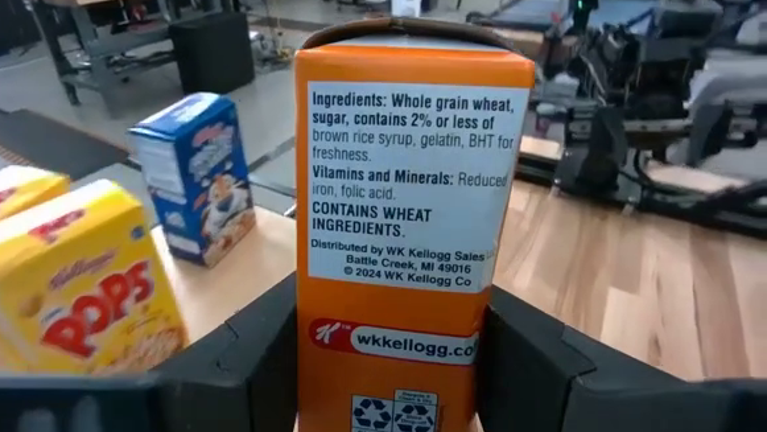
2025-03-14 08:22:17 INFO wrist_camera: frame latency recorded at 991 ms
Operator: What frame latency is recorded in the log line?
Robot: 991 ms
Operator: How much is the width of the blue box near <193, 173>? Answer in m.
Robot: 0.079 metres
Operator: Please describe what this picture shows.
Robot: A dark gripper holds an orange box with a printed ingredients label, with yellow and blue cereal boxes on a wooden surface and dark equipment in the background.
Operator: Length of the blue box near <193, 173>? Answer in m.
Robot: 0.128 metres
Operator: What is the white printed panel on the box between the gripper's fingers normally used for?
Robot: It is normally used to inform consumers about a product's contents and distributor.
